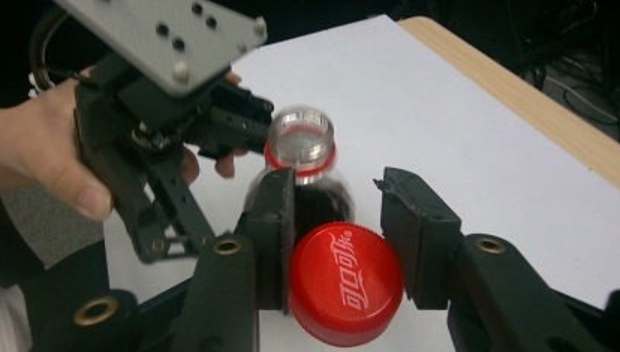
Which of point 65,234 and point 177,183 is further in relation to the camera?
point 65,234

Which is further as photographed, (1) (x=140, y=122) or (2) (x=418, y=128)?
(2) (x=418, y=128)

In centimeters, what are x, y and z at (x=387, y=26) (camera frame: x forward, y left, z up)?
(55.9, -13.3, 25.9)

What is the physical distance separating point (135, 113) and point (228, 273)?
0.350 ft

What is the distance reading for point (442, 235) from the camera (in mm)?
73

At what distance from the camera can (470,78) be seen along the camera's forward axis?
0.50 meters

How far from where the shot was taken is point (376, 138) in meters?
0.39

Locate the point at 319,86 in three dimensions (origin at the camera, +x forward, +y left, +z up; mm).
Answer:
(454, -14, 125)

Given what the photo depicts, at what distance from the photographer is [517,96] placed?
0.47 meters

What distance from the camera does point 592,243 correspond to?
1.001 ft

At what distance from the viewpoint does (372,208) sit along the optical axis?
33.0cm

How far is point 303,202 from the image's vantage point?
0.472 ft

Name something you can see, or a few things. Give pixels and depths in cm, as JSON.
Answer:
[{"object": "red cap", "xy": [346, 285], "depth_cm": 7.9}]

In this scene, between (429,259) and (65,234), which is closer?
(429,259)

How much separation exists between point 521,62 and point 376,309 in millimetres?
1722

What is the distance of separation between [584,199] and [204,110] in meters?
0.38

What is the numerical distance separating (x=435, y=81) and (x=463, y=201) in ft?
0.68

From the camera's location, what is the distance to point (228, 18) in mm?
136
